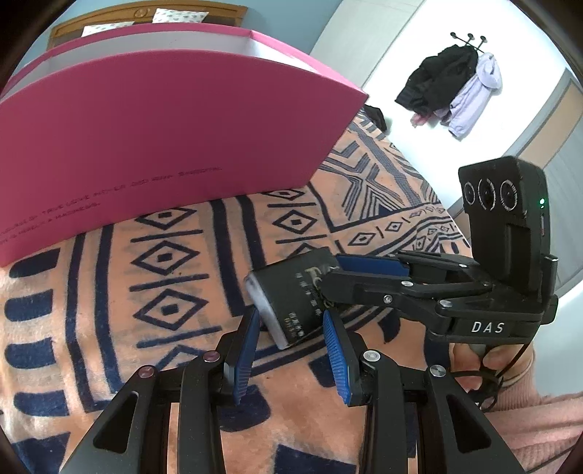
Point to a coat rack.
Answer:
(470,38)

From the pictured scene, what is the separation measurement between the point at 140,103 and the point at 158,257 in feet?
0.288

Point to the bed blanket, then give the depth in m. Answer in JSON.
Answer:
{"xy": [109, 292], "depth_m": 0.094}

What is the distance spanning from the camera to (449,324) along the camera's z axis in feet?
0.269

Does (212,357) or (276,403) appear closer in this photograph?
(212,357)

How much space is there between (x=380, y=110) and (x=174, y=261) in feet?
5.494

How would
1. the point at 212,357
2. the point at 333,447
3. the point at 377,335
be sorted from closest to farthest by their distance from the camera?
the point at 212,357 < the point at 333,447 < the point at 377,335

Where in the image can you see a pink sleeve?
[539,419]

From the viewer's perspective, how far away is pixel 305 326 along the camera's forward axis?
122 mm

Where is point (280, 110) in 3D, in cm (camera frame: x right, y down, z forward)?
(-0.8, -8.5, 11.0)

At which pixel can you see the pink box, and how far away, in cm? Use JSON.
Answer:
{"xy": [164, 146], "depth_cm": 9.2}

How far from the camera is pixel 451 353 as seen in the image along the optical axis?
18.1 cm

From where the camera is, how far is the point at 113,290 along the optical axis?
96 mm

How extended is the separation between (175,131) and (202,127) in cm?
1.5

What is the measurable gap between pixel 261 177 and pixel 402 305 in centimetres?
13.0

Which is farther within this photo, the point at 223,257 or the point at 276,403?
the point at 223,257

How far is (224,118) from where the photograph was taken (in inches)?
3.84

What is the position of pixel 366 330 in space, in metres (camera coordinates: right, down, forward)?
(0.054, 0.054, 0.153)

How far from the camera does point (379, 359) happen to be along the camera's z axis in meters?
0.073

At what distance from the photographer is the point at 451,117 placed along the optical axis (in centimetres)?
89.1

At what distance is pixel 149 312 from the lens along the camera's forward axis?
0.331 ft
